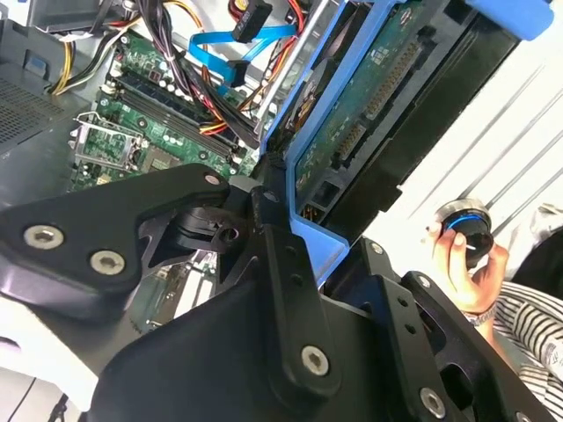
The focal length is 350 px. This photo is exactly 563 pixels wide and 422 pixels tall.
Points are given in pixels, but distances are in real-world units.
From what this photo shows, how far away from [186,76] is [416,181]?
296mm

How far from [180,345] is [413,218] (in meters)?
0.447

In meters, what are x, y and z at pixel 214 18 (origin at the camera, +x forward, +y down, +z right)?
(0.344, -0.190, -0.065)

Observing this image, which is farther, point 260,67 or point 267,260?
point 260,67

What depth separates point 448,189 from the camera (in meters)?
0.440

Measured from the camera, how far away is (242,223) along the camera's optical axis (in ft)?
0.356

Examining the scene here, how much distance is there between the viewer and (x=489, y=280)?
0.451 m

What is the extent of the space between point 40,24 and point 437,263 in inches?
17.64

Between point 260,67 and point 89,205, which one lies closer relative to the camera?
point 89,205

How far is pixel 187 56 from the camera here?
360mm

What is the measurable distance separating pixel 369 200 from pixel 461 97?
4.2cm

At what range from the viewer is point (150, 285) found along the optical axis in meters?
0.439

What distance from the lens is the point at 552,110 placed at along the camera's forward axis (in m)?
0.385

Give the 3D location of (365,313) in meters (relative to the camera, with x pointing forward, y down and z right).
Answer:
(0.092, 0.027, 0.023)

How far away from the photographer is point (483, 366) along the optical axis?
0.088 metres

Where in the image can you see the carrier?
(308, 167)

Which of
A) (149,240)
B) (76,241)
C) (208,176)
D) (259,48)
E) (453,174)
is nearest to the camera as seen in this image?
(76,241)

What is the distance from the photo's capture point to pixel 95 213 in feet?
0.244
